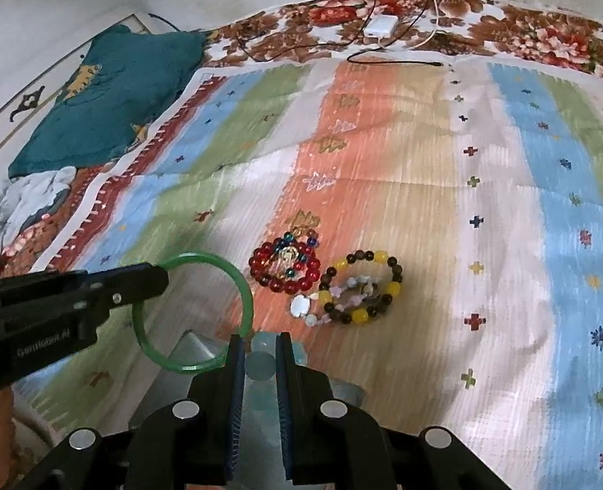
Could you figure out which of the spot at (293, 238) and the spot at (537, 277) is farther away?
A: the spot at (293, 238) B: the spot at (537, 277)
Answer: A
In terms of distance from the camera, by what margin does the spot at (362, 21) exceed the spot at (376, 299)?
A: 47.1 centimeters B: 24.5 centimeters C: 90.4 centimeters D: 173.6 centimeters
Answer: A
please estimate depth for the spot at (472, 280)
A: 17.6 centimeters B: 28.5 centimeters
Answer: B
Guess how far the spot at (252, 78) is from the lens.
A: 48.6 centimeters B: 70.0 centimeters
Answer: B
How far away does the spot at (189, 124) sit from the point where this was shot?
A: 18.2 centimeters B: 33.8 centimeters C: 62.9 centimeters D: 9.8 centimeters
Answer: C
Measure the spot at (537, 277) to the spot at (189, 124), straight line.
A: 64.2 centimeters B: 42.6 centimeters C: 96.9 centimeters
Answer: A
